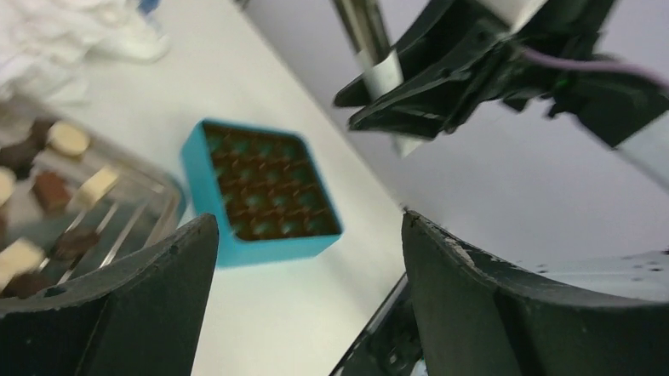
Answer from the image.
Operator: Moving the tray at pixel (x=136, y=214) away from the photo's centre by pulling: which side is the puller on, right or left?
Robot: left
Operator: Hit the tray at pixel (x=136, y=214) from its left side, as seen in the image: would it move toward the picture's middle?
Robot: yes
